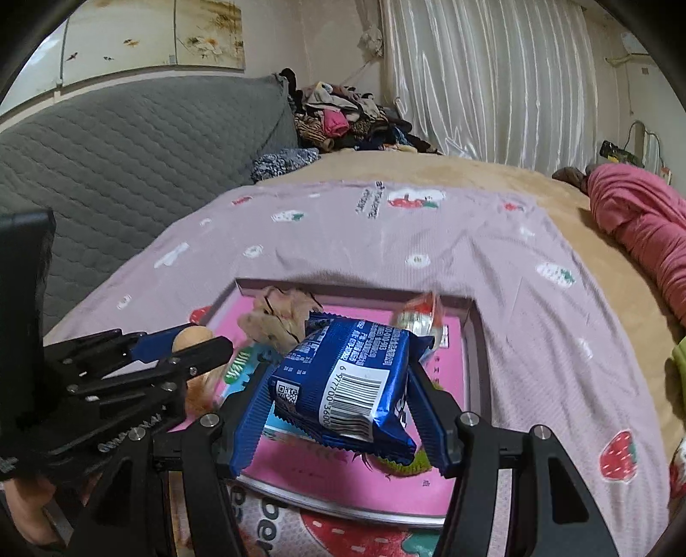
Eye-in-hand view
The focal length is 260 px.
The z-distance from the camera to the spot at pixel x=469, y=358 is 23.5 cm.
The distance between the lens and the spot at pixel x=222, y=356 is 15.6 cm.
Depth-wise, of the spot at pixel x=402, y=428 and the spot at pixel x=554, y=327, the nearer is the spot at pixel x=402, y=428.
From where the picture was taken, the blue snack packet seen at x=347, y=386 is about 9.7 cm away.
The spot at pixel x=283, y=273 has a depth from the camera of 37.7 cm.
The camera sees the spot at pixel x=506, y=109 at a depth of 149.7 cm.
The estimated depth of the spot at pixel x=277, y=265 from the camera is 39.6 cm.
